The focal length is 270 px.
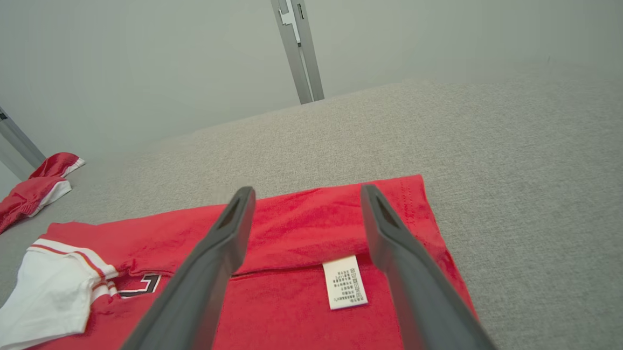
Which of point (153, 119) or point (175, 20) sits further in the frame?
point (153, 119)

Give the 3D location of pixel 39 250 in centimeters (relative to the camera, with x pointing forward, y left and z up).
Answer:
(27.1, 30.3, -8.5)

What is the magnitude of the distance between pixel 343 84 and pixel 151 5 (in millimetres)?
545

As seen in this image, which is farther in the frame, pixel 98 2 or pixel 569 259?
pixel 98 2

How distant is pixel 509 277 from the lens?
180mm

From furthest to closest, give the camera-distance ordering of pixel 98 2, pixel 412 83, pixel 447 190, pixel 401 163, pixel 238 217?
pixel 98 2
pixel 412 83
pixel 401 163
pixel 447 190
pixel 238 217

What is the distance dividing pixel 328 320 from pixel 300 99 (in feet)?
2.302

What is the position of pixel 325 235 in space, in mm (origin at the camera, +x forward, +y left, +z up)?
(213, -11, -48)

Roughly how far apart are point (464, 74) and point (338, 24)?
0.383 m

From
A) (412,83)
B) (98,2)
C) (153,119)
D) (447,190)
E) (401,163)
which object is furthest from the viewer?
(153,119)

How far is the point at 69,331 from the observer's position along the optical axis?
202 millimetres

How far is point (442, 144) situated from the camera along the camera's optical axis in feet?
0.954

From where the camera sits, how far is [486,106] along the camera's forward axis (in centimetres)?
33.1

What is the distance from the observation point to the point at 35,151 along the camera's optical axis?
880 millimetres

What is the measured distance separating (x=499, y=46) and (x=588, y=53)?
252 millimetres

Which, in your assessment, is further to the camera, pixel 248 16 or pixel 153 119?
pixel 153 119

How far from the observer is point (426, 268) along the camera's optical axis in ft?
0.236

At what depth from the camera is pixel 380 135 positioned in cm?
32.8

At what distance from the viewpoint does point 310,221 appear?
0.745 feet

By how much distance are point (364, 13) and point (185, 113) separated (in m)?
0.591

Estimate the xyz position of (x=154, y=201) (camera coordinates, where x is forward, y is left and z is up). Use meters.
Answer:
(0.331, 0.202, -0.034)

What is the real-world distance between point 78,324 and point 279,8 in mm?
717

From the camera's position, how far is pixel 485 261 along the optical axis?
0.191 metres
